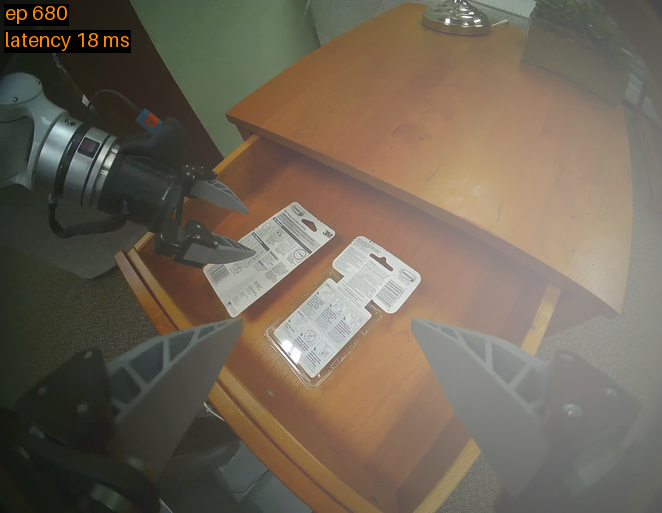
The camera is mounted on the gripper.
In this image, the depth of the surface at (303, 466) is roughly eighteen centimetres.
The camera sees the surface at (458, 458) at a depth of sixteen centimetres.
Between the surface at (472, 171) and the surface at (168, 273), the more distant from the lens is the surface at (168, 273).
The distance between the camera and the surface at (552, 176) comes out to twenty-three centimetres.
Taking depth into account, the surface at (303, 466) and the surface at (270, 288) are nineteen centimetres apart.
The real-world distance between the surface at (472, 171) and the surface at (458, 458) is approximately twenty-six centimetres.
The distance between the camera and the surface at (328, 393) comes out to twenty-seven centimetres.
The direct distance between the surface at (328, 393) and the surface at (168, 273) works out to twenty-nine centimetres.
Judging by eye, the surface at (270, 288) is thirty-one centimetres from the camera.
